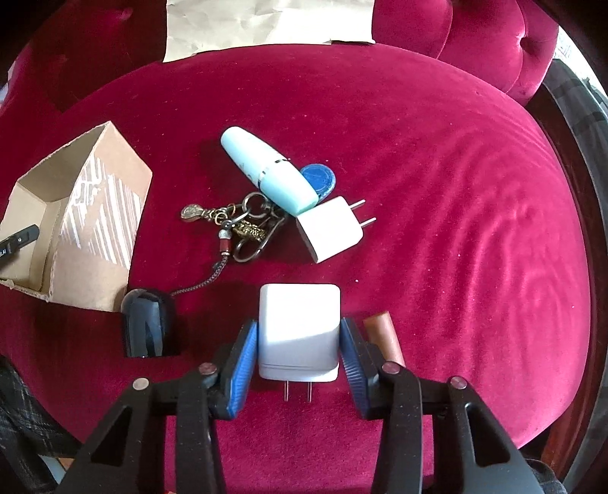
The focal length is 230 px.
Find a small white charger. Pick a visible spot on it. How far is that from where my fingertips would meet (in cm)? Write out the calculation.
Where the fingertips would meet: pixel (302, 326), depth ≈ 12.9 cm
Small white charger: pixel (328, 231), depth ≈ 12.3 cm
Forward = object depth - fingertip depth = 12.3 - 12.9 = -0.6 cm
Right of the fingertips ≈ 1.4 cm
Down from the fingertips ≈ -5.3 cm
Distance = √(forward² + right² + down²) = √((-0.6)² + 1.4² + (-5.3)²) = 5.5 cm
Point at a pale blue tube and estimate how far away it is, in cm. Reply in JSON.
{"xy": [265, 173], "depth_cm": 13.2}
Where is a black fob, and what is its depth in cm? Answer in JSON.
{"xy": [146, 323], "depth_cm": 10.6}
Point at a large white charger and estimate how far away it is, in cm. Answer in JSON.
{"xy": [298, 323], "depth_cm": 10.8}
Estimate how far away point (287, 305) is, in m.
0.112
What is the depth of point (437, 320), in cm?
13.6
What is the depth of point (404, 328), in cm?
13.5
